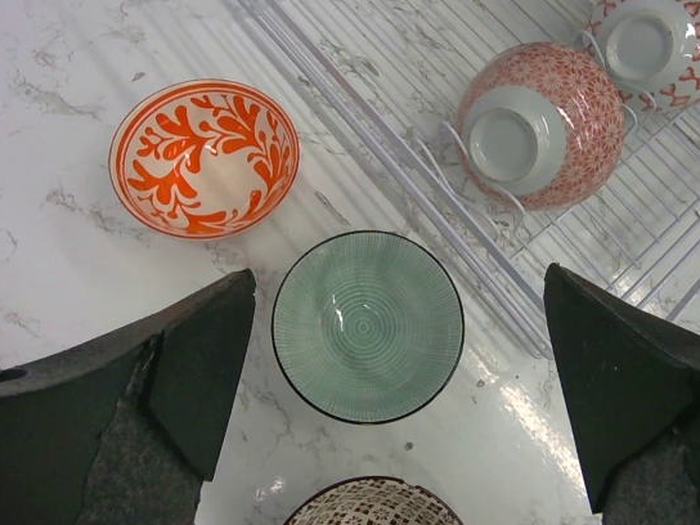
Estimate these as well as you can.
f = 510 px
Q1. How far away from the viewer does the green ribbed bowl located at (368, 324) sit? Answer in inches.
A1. 13.2 in

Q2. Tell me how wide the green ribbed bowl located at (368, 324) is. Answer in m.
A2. 0.111 m

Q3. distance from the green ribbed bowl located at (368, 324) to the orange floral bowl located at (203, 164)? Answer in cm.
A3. 16.4 cm

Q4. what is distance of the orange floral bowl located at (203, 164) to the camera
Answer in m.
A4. 0.360 m

